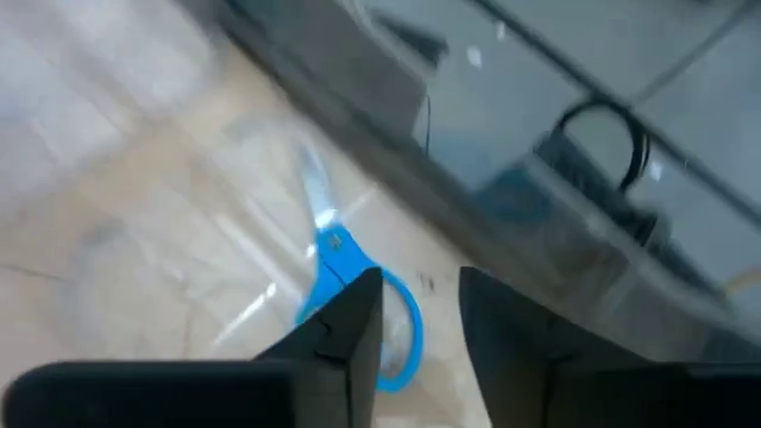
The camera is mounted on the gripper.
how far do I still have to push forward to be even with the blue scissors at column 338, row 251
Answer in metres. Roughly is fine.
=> 0.08 m
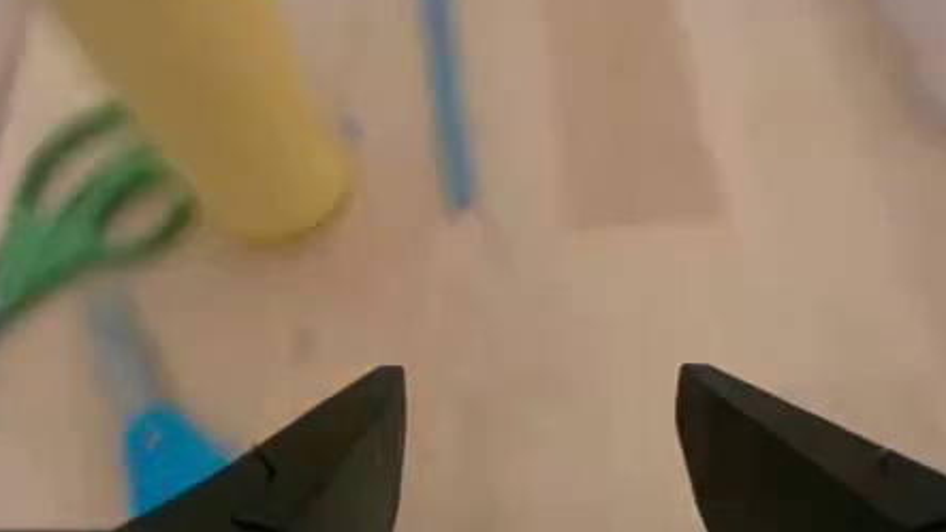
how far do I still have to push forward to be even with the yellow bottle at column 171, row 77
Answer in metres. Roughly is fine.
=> 0.06 m
